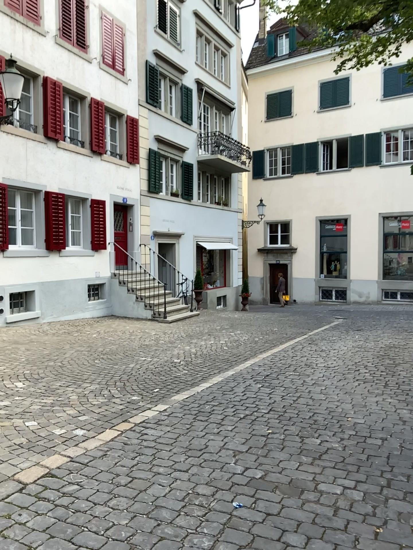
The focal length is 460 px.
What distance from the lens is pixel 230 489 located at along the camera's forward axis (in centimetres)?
284

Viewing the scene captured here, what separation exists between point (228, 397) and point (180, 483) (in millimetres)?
1921

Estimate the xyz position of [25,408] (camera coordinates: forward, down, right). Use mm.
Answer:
(4277, 1260, -1695)

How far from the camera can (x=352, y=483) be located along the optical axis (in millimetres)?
2928

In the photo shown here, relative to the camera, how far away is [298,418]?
4148 mm

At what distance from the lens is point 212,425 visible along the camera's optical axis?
398 centimetres

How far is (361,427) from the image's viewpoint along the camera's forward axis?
3.94 m

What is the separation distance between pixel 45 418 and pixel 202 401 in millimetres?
1511

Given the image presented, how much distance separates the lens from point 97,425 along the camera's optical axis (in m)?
3.93

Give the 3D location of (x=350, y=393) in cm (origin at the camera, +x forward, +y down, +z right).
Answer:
(493, 129, 154)

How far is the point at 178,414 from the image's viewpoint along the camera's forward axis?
14.0 ft

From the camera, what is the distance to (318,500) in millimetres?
2717

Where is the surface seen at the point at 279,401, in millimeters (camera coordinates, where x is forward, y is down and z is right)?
(4656, 1307, 735)

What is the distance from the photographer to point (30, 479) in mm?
2951
